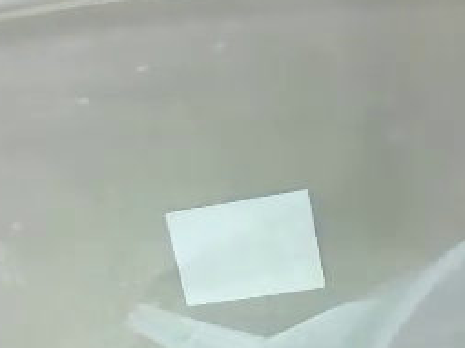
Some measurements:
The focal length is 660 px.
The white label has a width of 1.4 in.
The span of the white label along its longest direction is 2.0 in.
